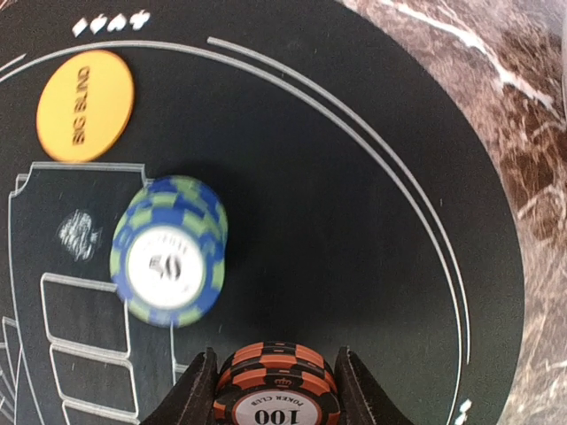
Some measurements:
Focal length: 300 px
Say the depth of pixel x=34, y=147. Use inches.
~4.2 in
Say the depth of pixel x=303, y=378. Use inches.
~2.9 in
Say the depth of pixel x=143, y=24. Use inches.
~4.3 in
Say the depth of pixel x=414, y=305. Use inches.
~4.9 in
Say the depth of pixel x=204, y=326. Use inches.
~4.6 in
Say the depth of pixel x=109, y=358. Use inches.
~4.4 in
